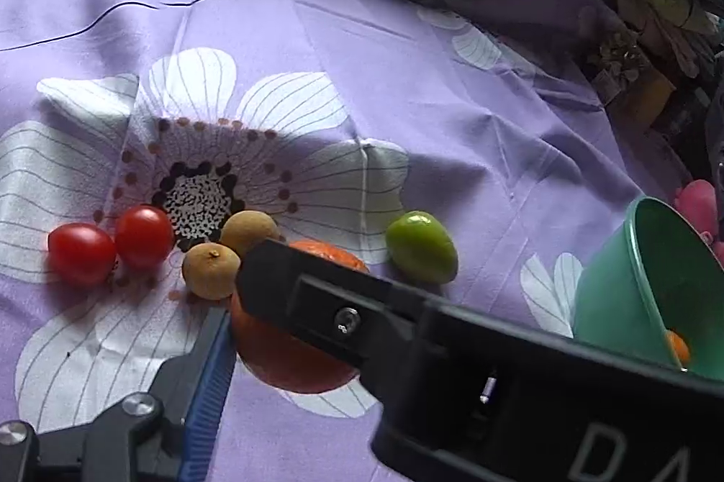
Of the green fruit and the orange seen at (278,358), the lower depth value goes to the orange.
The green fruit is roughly three centimetres across.
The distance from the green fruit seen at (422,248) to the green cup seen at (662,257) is twenty-five centimetres.
